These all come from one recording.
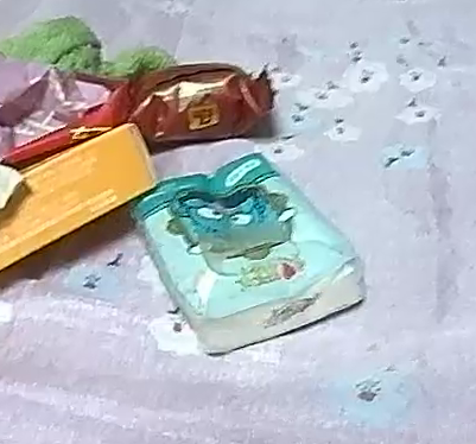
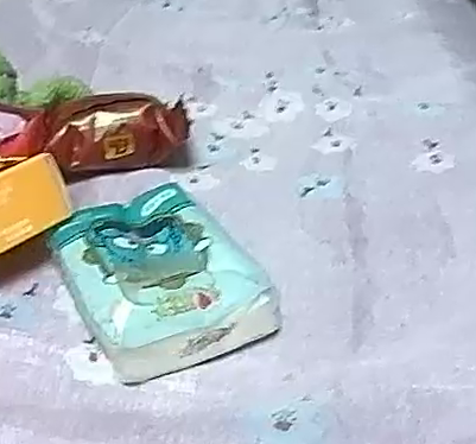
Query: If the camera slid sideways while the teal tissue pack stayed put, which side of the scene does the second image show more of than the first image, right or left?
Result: right
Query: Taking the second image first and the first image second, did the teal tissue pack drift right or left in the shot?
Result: right
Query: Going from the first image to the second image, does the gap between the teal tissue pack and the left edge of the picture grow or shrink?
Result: shrink
